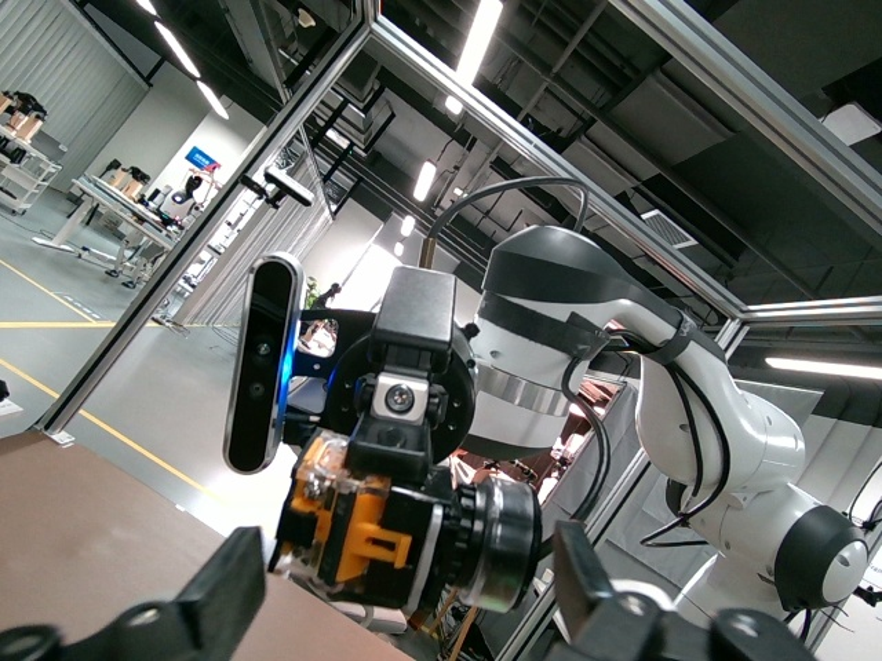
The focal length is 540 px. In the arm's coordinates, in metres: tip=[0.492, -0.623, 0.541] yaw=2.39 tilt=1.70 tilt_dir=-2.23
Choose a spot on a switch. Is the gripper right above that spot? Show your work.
Switch: pixel (361, 534)
Spot straight below the gripper: (411, 538)
Offset right in the picture ≈ -0.014 m
Offset up in the picture ≈ -0.021 m
Picture right, in the arm's axes = (cos(yaw), sin(yaw)) = (cos(2.39), sin(2.39)) = (-0.731, 0.683)
Picture up, in the arm's axes = (-sin(yaw), cos(yaw)) = (-0.683, -0.731)
Move = offset right × picture right + offset up × picture up = -0.014 × (-0.731, 0.683) + (-0.021) × (-0.683, -0.731) = (0.025, 0.006) m
New position = tip + move = (0.492, -0.623) + (0.025, 0.006) = (0.517, -0.617) m
Length of the move = √(0.025² + 0.006²) = 0.026 m
Lined up (within 0.02 m)? 0.026 ≥ 0.02, so no
